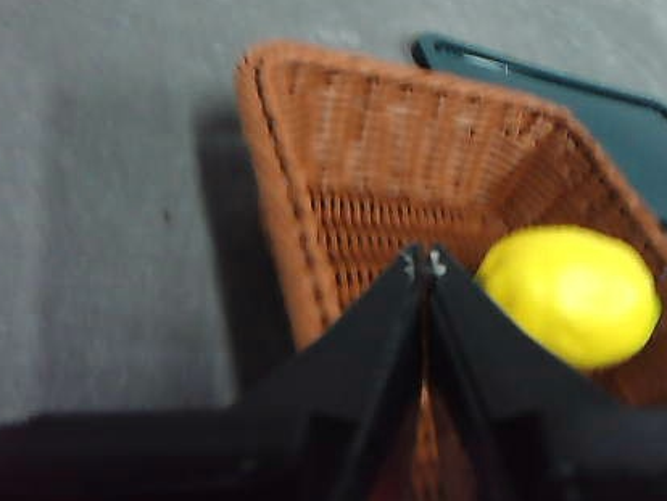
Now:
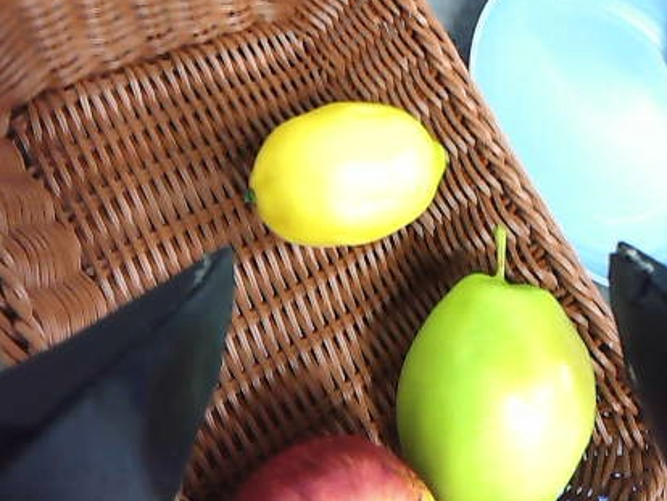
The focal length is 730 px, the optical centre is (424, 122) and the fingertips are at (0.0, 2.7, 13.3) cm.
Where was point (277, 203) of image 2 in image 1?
[509, 279]
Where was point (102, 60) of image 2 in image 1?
[354, 176]
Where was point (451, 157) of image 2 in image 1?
[664, 318]
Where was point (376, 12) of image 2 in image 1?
[585, 197]
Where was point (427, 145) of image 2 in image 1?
[647, 282]
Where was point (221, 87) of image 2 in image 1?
[441, 233]
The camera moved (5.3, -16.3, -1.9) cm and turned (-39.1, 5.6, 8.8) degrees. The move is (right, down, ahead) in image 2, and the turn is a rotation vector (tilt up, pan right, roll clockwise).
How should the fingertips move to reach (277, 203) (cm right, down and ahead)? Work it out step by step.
Match in image 1: (509, 279)
Lens distortion: small
With the camera's turn undone = (509, 279) rotated by (39.1, -5.6, -8.8) degrees = (422, -258)
Disparity in y = -258 - 203 = -461 px
Pixels from centre = -258 - 122 = -380 px
Depth = (focal length * move down - pixels from centre * move ahead) / disparity = (730 * (-16.3) - (-380) * (-1.9)) / (-461) = (-11899 - 722) / (-461) = -12621 / (-461) = 27.4 cm
Right of the camera = (x - centre x) * depth / focal length = (277 - 424) * 27.4 / 730 = -5.5 cm
Down from the camera = (y - centre y) * depth / focal length = (203 - 122) * 27.4 / 730 = 3.0 cm
Offset = (right, down, depth) - fingertips = (-5.5, 3.0, 27.4) - (0.0, 2.7, 13.3) = (-5.5, 0.3, 14.1) cm
Between the fingers? no
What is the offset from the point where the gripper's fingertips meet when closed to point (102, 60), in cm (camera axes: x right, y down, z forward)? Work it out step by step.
Match in image 1: (354, 176)
Lens distortion: small
With the camera's turn undone = (354, 176) rotated by (39.1, -5.6, -8.8) degrees = (221, -368)
Disparity in y = -368 - 60 = -428 px
Pixels from centre = -368 - 122 = -490 px
Depth = (focal length * move down - pixels from centre * move ahead) / disparity = (730 * (-16.3) - (-490) * (-1.9)) / (-428) = (-11899 - 931) / (-428) = -12830 / (-428) = 30.0 cm
Right of the camera = (x - centre x) * depth / focal length = (102 - 424) * 30.0 / 730 = -13.2 cm
Down from the camera = (y - centre y) * depth / focal length = (60 - 122) * 30.0 / 730 = -2.5 cm
Offset = (right, down, depth) - fingertips = (-13.2, -2.5, 30.0) - (0.0, 2.7, 13.3) = (-13.2, -5.2, 16.7) cm
Between the fingers? no
